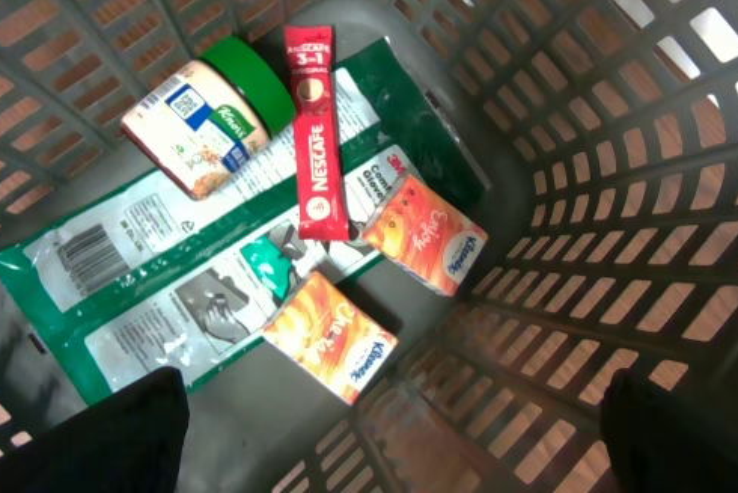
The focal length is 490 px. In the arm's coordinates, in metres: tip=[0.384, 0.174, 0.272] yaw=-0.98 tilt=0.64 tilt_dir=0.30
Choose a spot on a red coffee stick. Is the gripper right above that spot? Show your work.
Red coffee stick: at (324, 220)
Where the gripper would land: (315, 326)
Error right in the image ≈ 0.004 m
Error up in the image ≈ 0.068 m
Image right, in the arm's axes = (cos(yaw), sin(yaw)) = (cos(-0.98), sin(-0.98)) = (0.557, -0.830)
Image up, in the arm's axes = (-sin(yaw), cos(yaw)) = (0.830, 0.557)
Move = error right · image right + error up · image up = 0.004 · (0.557, -0.830) + 0.068 · (0.830, 0.557) = (0.059, 0.035) m
New position = tip + move = (0.384, 0.174) + (0.059, 0.035) = (0.443, 0.209) m
Distance to move = √(0.059² + 0.035²) = 0.069 m
Lined up (within 0.02 m)? 0.069 ≥ 0.02, so no
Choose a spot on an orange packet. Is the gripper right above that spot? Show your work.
Orange packet: at (321, 332)
Where the gripper would land: (315, 326)
Error right in the image ≈ 0.004 m
Error up in the image ≈ -0.004 m
Image right, in the arm's axes = (cos(yaw), sin(yaw)) = (cos(-0.98), sin(-0.98)) = (0.557, -0.830)
Image up, in the arm's axes = (-sin(yaw), cos(yaw)) = (0.830, 0.557)
Move = error right · image right + error up · image up = 0.004 · (0.557, -0.830) + (-0.004) · (0.830, 0.557) = (-0.001, -0.006) m
New position = tip + move = (0.384, 0.174) + (-0.001, -0.006) = (0.383, 0.168) m
Distance to move = √((-0.001)² + (-0.006)²) = 0.006 m
Lined up (within 0.02 m)? 0.006 < 0.02, so yes
